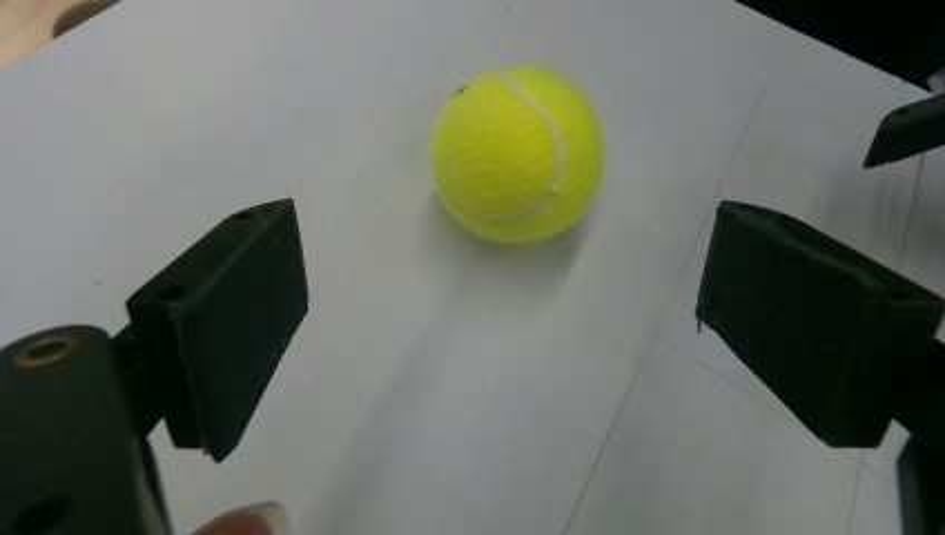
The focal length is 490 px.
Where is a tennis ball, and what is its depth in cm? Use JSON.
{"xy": [515, 139], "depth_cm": 15.6}
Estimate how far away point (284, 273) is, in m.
0.09
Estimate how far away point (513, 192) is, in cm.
16.1
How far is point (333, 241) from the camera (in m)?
0.20
